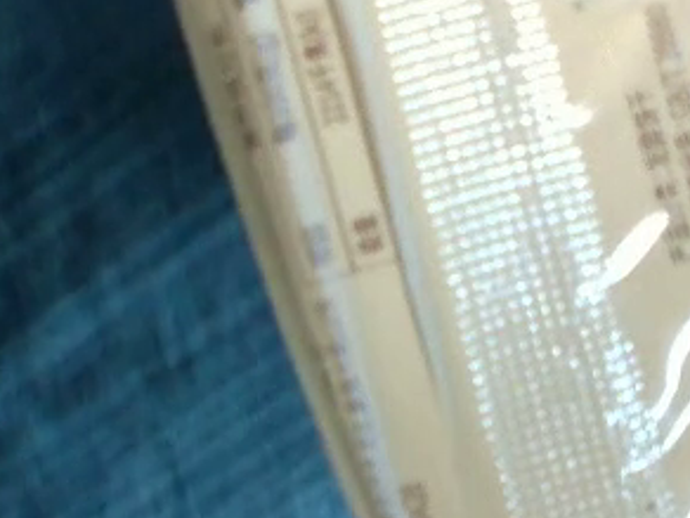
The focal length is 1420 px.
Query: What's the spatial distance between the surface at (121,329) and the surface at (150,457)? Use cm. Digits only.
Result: 1.9
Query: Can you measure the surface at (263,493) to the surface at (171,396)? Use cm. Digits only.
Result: 2.0
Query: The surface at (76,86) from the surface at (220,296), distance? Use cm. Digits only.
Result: 3.5
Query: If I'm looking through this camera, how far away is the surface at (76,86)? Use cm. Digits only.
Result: 19.4
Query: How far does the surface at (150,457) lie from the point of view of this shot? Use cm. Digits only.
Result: 20.3
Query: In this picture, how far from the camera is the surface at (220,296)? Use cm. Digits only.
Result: 20.0
